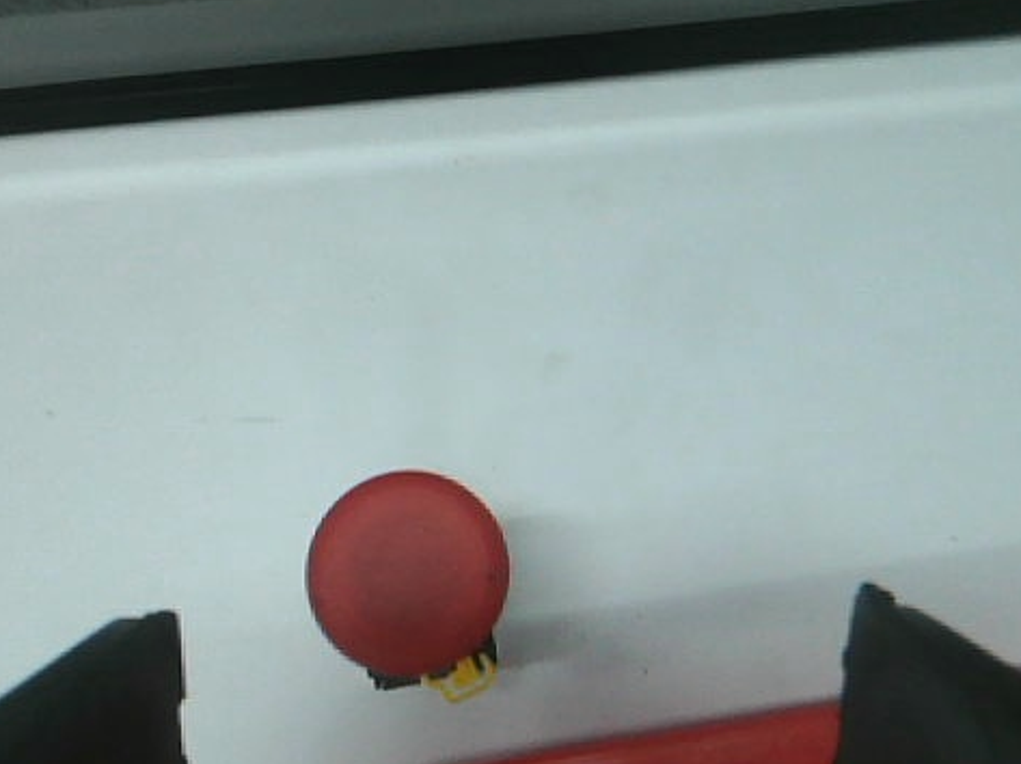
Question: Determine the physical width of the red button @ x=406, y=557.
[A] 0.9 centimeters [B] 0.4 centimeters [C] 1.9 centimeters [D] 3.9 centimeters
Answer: D

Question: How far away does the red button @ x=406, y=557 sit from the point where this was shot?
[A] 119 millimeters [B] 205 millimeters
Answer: B

